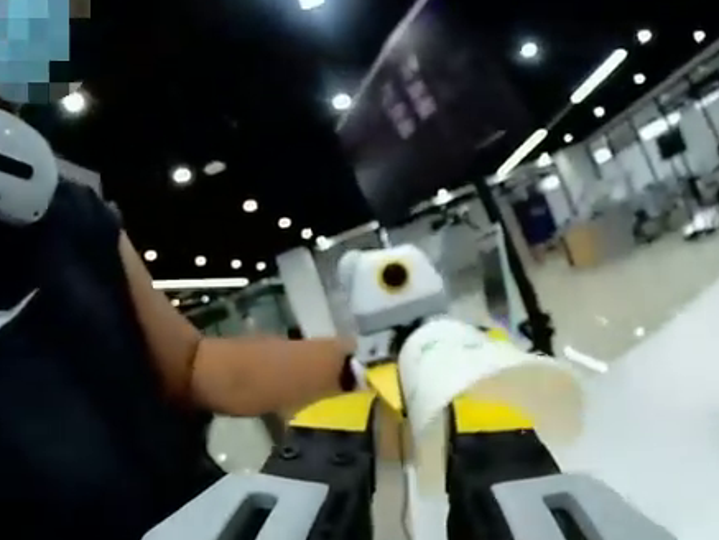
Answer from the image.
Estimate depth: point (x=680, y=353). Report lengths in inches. About 18.3 in
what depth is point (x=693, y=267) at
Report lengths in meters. About 2.412 m
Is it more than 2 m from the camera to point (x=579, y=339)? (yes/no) Yes
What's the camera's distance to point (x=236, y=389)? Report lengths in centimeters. About 38.7 cm
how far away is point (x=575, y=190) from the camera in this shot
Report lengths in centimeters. About 493.6 cm
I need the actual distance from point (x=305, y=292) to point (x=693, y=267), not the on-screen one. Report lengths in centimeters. About 625.8 cm
